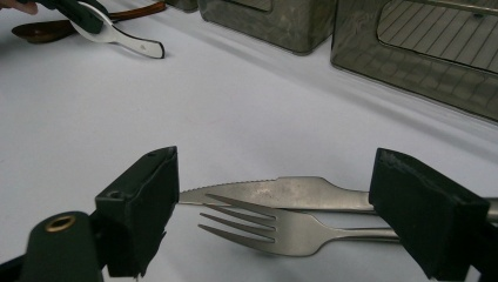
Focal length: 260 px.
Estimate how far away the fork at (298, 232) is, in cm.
13.0
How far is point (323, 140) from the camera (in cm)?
16.5
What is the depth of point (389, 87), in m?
0.187
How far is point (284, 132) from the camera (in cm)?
17.4
